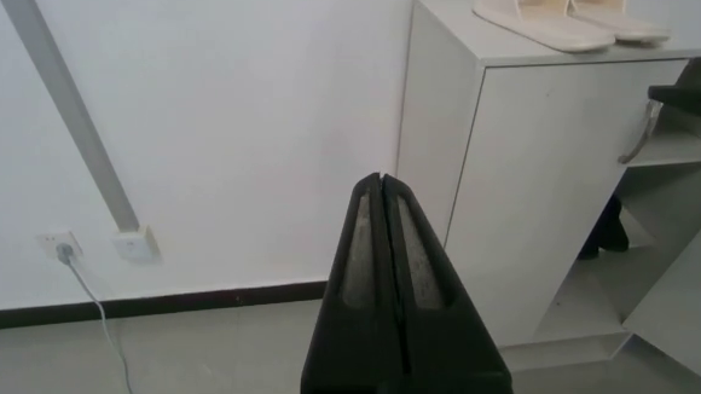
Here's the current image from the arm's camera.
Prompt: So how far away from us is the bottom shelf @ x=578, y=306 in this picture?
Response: 804mm.

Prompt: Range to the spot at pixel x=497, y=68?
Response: 358mm.

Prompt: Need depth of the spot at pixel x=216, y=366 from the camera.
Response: 795mm.

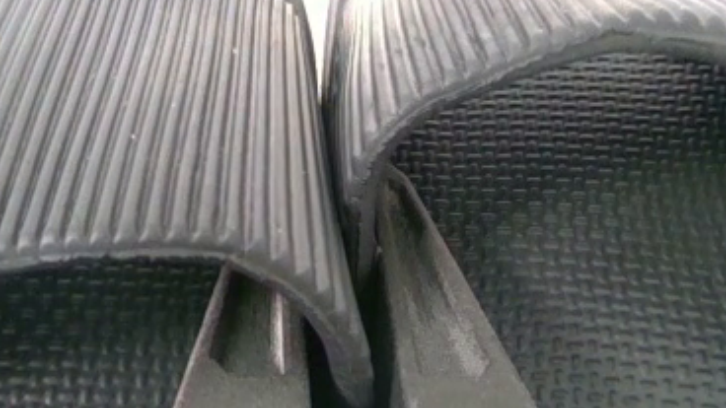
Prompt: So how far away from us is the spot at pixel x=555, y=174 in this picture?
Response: 131mm.

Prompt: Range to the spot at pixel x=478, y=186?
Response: 127mm.

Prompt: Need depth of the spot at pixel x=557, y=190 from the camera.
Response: 129mm.

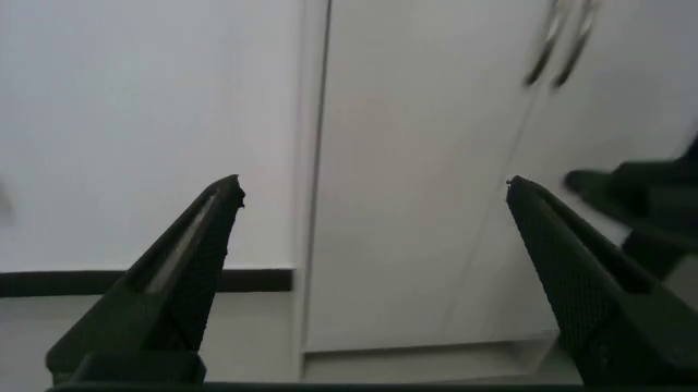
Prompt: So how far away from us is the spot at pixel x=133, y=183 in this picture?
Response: 585mm.

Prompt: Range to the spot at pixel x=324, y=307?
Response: 481mm.

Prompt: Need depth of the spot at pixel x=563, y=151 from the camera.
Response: 403mm.

